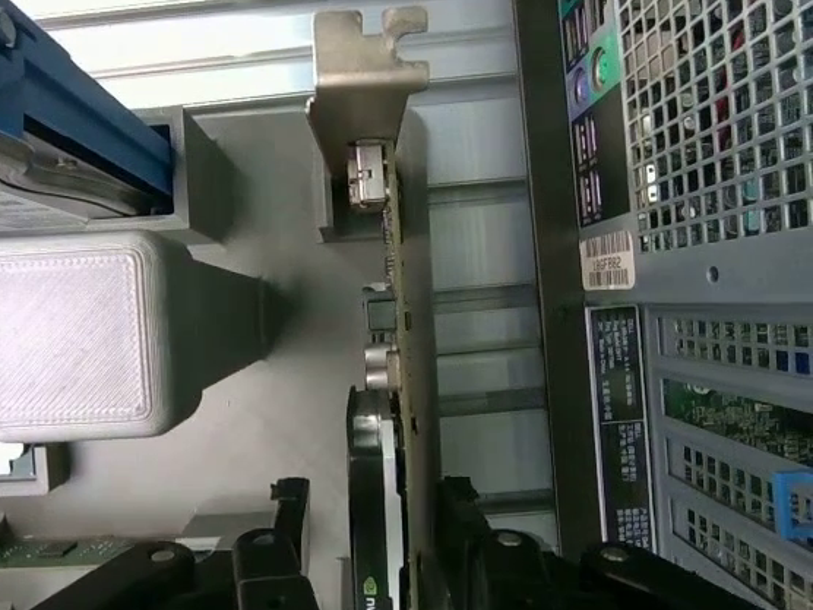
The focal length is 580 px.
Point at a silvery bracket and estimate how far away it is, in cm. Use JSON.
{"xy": [360, 92], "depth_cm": 10.0}
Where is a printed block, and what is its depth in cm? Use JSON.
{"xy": [60, 334], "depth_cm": 7.9}
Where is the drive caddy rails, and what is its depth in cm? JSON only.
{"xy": [38, 87], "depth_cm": 10.5}
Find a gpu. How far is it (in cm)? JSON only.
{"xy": [382, 517], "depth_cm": 13.7}
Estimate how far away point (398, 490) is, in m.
0.137
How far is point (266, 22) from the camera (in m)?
0.221
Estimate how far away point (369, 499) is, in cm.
13.8
